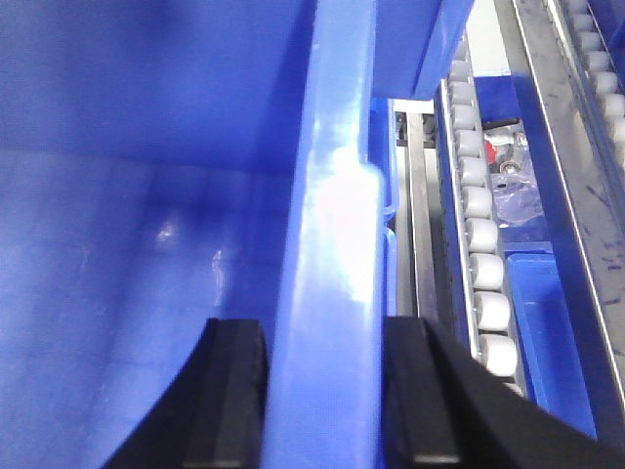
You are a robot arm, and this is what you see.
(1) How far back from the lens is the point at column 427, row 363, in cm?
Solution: 9.6 cm
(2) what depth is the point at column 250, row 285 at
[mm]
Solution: 279 mm
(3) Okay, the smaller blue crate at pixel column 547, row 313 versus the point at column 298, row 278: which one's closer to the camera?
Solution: the point at column 298, row 278
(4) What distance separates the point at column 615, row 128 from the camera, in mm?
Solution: 468 mm
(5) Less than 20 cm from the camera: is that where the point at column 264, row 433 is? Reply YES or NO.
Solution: YES
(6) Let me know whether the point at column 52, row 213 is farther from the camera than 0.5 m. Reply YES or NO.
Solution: NO
